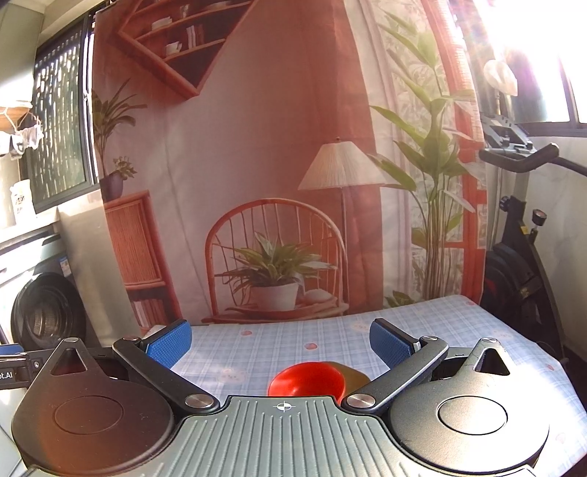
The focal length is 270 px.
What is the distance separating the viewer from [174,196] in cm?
73.8

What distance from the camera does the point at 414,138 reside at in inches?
25.27

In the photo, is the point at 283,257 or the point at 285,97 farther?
the point at 283,257

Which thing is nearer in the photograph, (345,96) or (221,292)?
(345,96)

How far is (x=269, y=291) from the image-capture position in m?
0.809

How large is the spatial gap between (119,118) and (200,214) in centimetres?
42.1

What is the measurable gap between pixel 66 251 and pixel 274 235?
4.486 ft

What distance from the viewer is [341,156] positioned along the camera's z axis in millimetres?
674

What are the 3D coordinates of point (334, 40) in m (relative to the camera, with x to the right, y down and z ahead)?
(0.144, -0.586, 0.568)

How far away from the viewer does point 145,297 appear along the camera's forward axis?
84.6 centimetres

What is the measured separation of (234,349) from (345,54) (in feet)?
2.667

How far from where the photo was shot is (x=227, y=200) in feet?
2.402

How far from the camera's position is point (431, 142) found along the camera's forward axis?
0.640 metres

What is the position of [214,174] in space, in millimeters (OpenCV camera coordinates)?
(-180, -224, 712)

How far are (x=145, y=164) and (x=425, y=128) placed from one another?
80.5cm

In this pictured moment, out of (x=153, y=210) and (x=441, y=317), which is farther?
(x=153, y=210)

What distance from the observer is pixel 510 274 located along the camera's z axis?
681 millimetres
